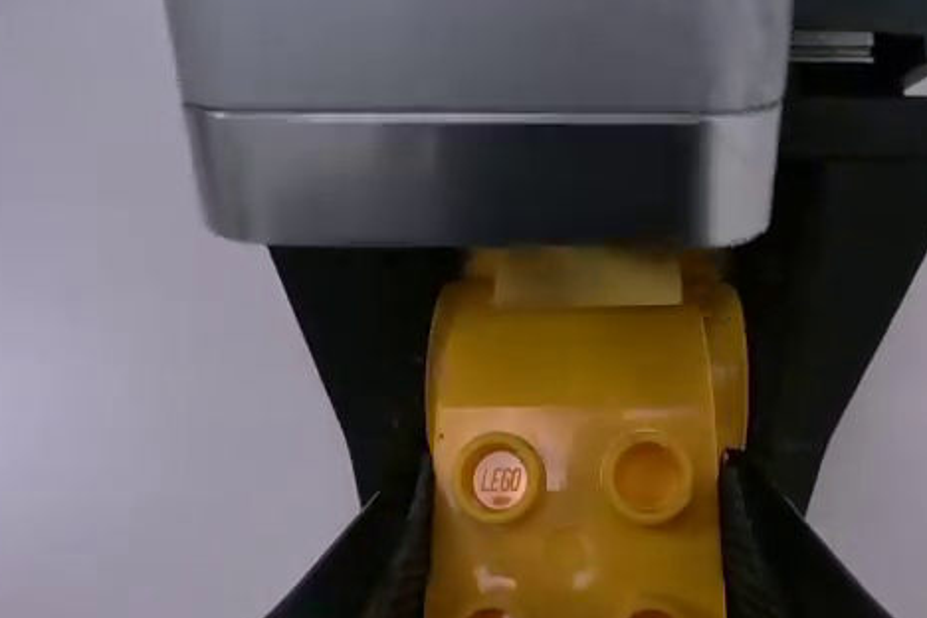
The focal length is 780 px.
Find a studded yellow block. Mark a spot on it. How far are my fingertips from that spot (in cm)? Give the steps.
Where the fingertips would meet: pixel (580, 500), depth ~ 9.5 cm
Studded yellow block: pixel (583, 412), depth ~ 8.7 cm
Forward = object depth - fingertip depth = 8.7 - 9.5 = -0.8 cm
Right of the fingertips ~ 0.0 cm
Down from the fingertips ~ -1.3 cm
Straight-line distance = sqrt(forward**2 + right**2 + down**2) = sqrt((-0.8)**2 + 0.0**2 + (-1.3)**2) = 1.5 cm
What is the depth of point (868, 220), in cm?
10.7
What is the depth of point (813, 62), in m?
0.108
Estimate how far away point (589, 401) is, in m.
0.088
